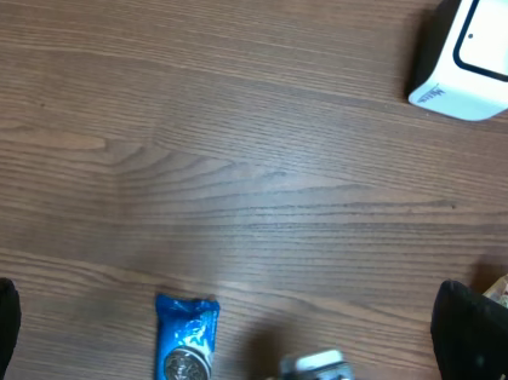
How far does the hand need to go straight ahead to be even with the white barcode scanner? 311 millimeters.
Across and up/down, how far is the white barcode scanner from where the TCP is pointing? Right: 251 millimeters, up: 31 millimeters.
